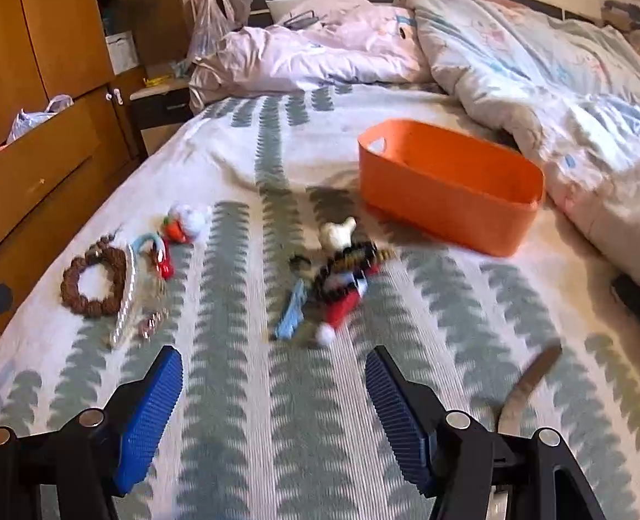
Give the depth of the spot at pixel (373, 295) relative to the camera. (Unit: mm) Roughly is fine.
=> It's roughly 270 mm from the lens.
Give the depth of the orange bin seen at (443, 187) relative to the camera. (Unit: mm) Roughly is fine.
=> It's roughly 285 mm from the lens.
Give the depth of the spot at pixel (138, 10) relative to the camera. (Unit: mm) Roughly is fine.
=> It's roughly 1266 mm from the lens.
